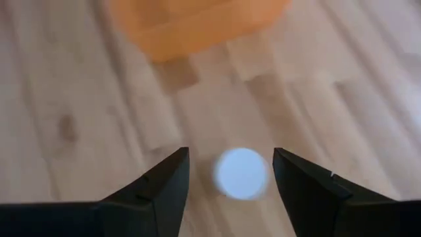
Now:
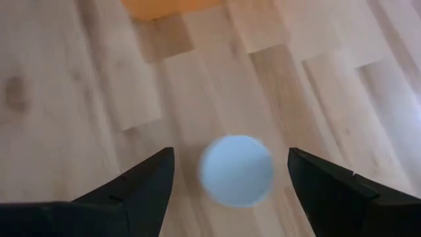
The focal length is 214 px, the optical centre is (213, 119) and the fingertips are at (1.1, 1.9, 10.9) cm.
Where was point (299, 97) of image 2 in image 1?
[288, 113]
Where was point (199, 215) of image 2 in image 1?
[215, 213]
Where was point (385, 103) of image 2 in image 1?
[360, 113]
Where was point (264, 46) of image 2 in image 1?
[256, 74]
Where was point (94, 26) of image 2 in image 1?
[122, 70]
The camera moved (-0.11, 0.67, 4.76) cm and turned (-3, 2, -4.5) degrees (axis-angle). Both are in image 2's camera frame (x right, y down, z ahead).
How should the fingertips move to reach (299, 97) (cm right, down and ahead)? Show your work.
Match in image 1: (288, 113)
Lens distortion: small
Without the rotation = (288, 113) rotated by (3, -2, 4.5) degrees = (281, 107)
Disparity in x = 281 - 299 = -18 px
Pixels from centre = 281 - 213 = 68 px
Depth = (focal length * move right - pixels from centre * move ahead) / disparity = (214 * (-0.11) - 68 * 4.76) / (-18) = (-23.54 - 323.68) / (-18) = -347.22 / (-18) = 19.3 cm
Right of the camera = (x - centre x) * depth / focal length = (299 - 213) * 19.3 / 214 = 7.8 cm
Down from the camera = (y - centre y) * depth / focal length = (97 - 119) * 19.3 / 214 = -2.0 cm
From the fingertips = (right, down, depth) - fingertips = (7.8, -2.0, 19.3) - (1.1, 1.9, 10.9) = (6.7, -3.9, 8.4) cm
Would the fingertips close on that exact spot? no
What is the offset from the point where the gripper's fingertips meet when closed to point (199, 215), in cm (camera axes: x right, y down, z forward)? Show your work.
Match in image 1: (215, 213)
Lens distortion: small
Without the rotation = (215, 213) rotated by (3, -2, 4.5) degrees = (201, 200)
Disparity in y = 200 - 215 = -15 px
Pixels from centre = 200 - 119 = 81 px
Depth = (focal length * move down - pixels from centre * move ahead) / disparity = (214 * 0.67 - 81 * 4.76) / (-15) = (143.38 - 385.56) / (-15) = -242.18 / (-15) = 16.1 cm
Right of the camera = (x - centre x) * depth / focal length = (199 - 213) * 16.1 / 214 = -1.1 cm
Down from the camera = (y - centre y) * depth / focal length = (215 - 119) * 16.1 / 214 = 7.2 cm
From the fingertips = (right, down, depth) - fingertips = (-1.1, 7.2, 16.1) - (1.1, 1.9, 10.9) = (-2.2, 5.3, 5.2) cm
Would the fingertips close on that exact spot? no
